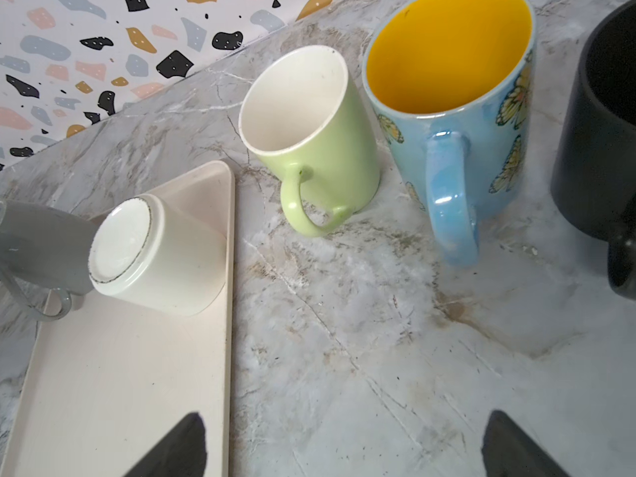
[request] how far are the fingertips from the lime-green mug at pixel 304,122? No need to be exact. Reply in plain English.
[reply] roughly 22 cm
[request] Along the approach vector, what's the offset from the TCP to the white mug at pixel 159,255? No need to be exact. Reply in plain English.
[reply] I'd say 16 cm.
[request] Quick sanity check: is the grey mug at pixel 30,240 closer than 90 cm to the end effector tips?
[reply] Yep
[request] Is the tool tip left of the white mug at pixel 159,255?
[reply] Nope
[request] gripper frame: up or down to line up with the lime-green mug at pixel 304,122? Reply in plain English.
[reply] To aim directly at the lime-green mug at pixel 304,122, the end effector must shift, in its own frame, up.
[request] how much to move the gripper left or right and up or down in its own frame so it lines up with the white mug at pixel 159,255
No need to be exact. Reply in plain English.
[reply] In the end effector's frame, pointing the fingers straight at the white mug at pixel 159,255 calls for a shift of 14 cm to the left and 4 cm down.
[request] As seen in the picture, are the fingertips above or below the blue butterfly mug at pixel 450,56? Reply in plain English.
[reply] The fingertips appear below the blue butterfly mug at pixel 450,56 in the picture.
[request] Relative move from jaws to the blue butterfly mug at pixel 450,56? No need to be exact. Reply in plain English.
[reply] The fingertips need to go 6 cm to the right, 9 cm up and 17 cm forward.
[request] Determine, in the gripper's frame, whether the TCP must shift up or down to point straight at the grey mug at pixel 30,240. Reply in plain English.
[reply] For pointing at the grey mug at pixel 30,240, the required vertical shift in the gripper frame is down.
